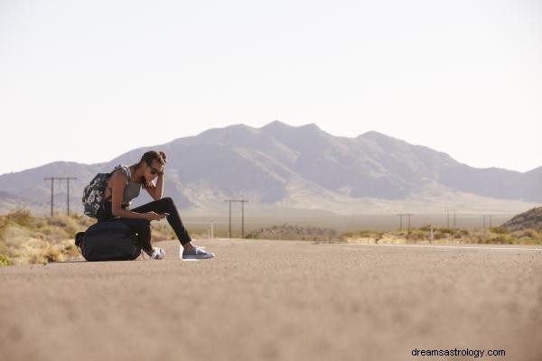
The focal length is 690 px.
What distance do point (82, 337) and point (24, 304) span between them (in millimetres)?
1005

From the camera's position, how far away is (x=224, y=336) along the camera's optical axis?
308 cm

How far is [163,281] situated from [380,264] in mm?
2295

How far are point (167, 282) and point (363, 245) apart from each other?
12980 mm

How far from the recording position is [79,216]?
48125 mm

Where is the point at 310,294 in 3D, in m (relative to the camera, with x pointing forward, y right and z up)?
(4.12, 0.23, -0.68)

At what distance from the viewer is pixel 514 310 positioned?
3.82 m

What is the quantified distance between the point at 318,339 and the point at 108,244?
5058 millimetres

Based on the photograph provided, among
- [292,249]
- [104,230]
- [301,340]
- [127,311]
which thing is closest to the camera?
[301,340]

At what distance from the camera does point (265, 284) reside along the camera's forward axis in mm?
4602

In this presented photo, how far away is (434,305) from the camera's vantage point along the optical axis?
3824 millimetres

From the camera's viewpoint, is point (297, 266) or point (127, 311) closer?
point (127, 311)

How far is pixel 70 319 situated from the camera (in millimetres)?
3504

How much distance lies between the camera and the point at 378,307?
374 cm

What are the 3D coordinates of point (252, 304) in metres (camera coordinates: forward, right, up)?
(3.79, -0.10, -0.68)

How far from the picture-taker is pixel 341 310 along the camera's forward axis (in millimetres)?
3641

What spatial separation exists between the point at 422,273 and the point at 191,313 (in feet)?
7.69

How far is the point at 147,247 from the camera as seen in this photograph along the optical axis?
7.94m

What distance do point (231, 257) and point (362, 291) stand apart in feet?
13.6

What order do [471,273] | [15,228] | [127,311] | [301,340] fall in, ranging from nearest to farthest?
[301,340]
[127,311]
[471,273]
[15,228]

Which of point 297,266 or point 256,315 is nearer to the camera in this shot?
point 256,315

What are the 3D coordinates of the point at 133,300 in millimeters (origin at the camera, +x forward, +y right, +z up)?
(3969, -790, -692)
